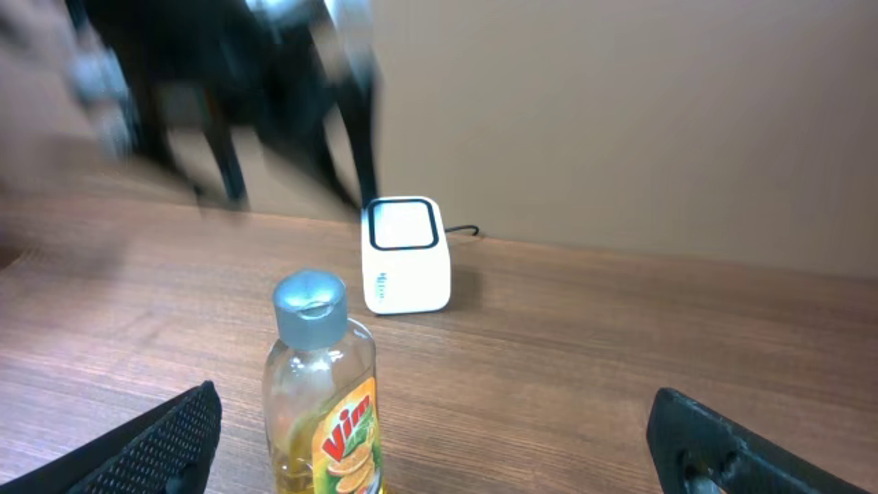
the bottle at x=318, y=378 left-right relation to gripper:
Left.
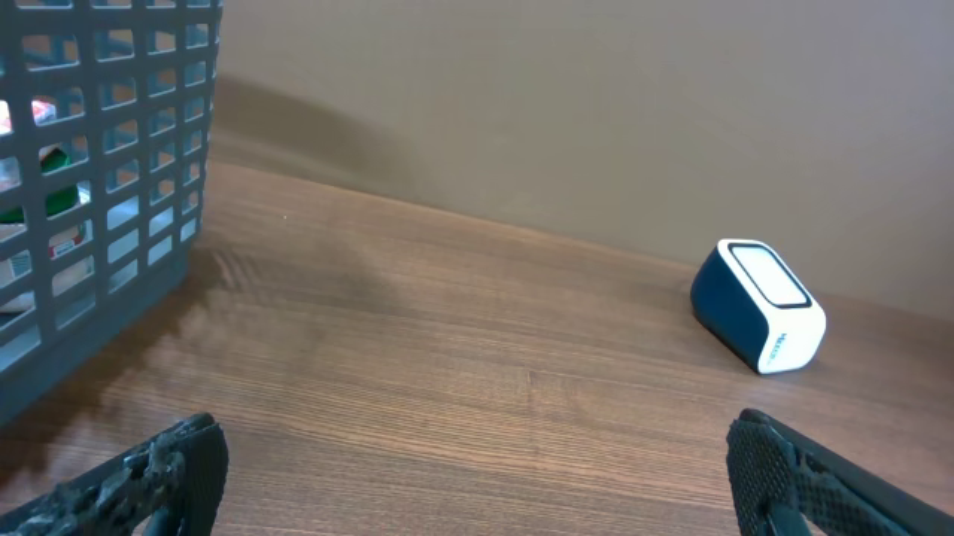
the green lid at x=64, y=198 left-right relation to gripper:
Left.
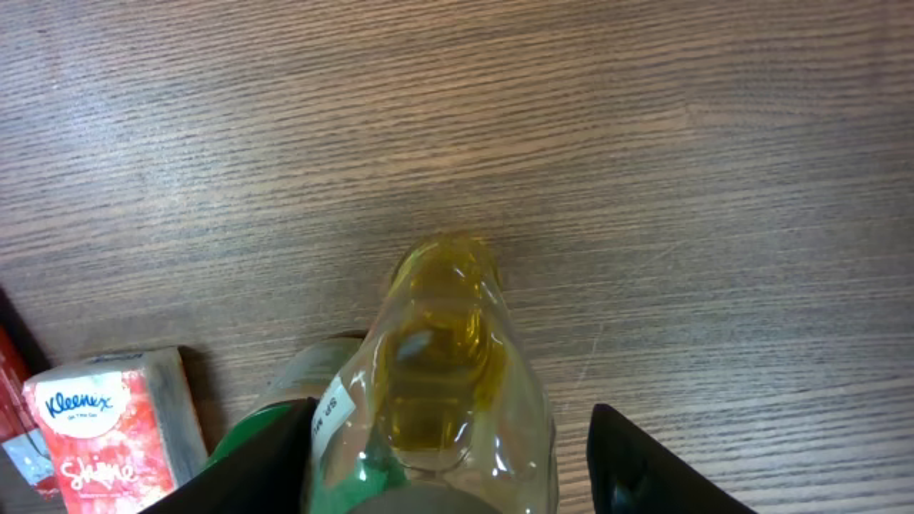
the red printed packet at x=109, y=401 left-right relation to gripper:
Left.
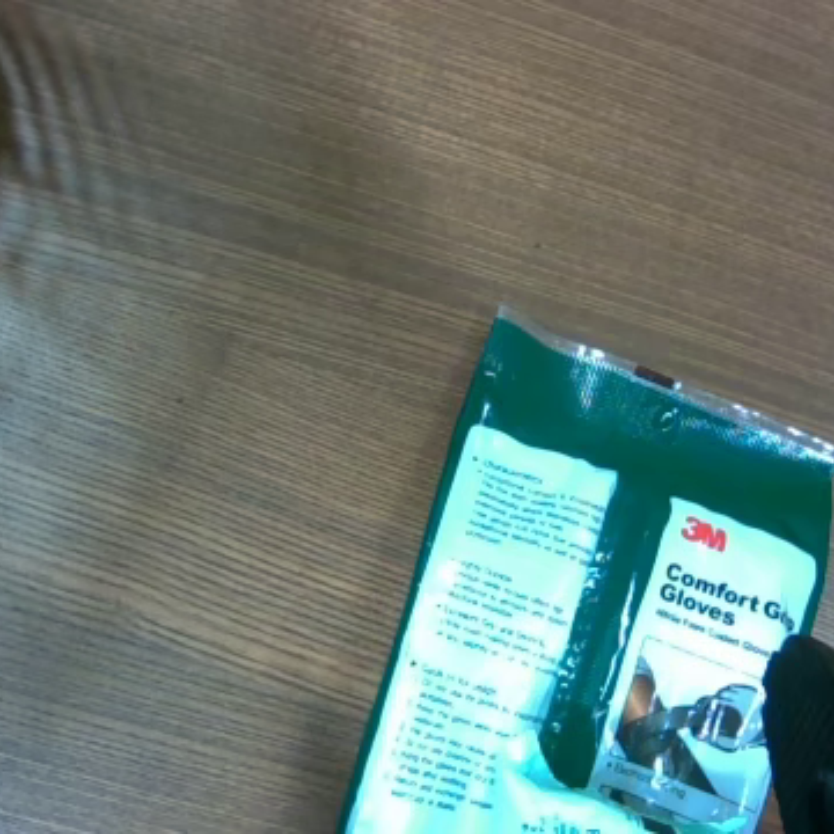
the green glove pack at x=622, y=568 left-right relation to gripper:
Right.
